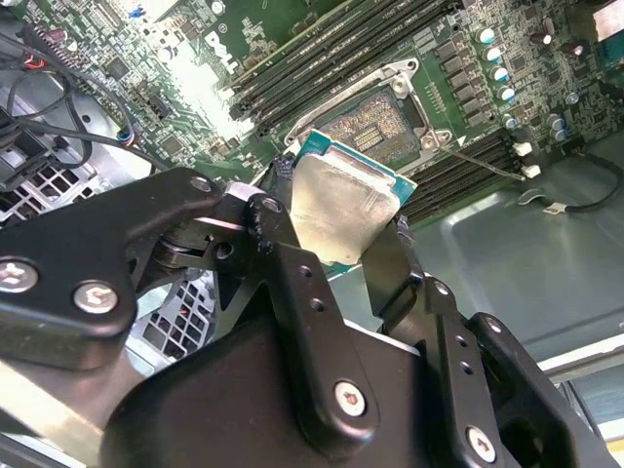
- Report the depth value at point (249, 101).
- 25.5cm
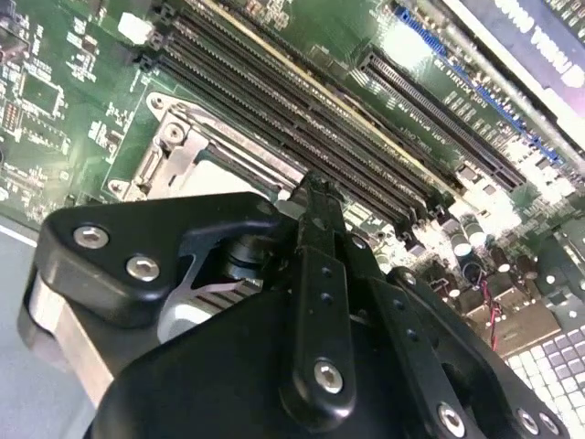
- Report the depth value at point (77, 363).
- 6.8cm
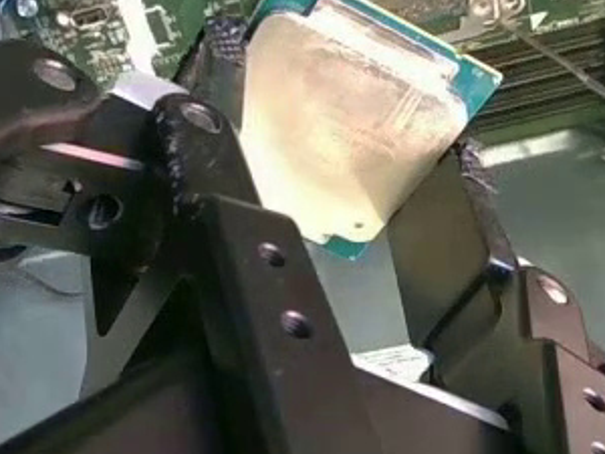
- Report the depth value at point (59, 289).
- 34.5cm
